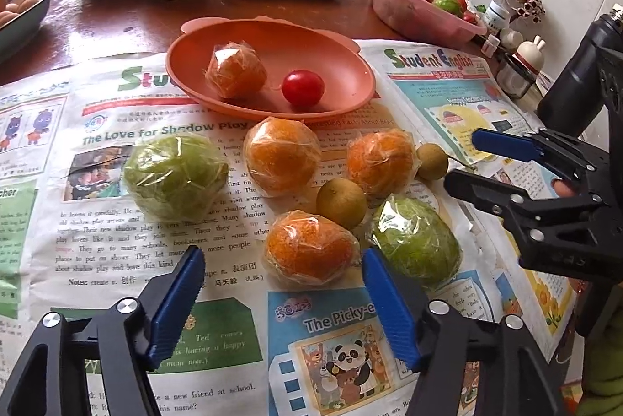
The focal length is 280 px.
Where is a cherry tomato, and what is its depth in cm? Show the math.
Position in the image: (303, 89)
Edges: (281, 88), (324, 88)
Span in pixels = 324 - 281 = 43 px
Real span ~ 3.0 cm
Depth = focal length * real span / span in pixels = 280 * 3.0 / 43 = 19.5 cm
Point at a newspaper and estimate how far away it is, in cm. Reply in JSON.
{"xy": [263, 415], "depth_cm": 9.2}
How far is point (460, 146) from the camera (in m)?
0.217
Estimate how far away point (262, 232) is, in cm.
14.4
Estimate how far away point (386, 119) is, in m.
0.216
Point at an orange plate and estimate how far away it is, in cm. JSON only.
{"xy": [285, 47], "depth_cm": 23.6}
